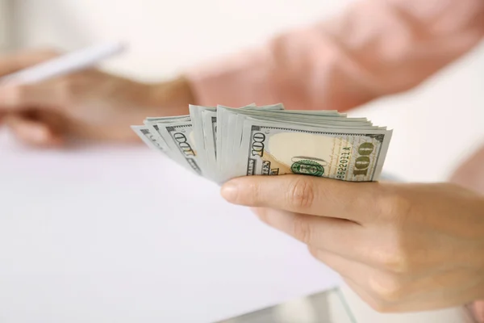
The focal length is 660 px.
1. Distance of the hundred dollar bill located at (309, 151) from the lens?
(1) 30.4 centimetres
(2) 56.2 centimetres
1
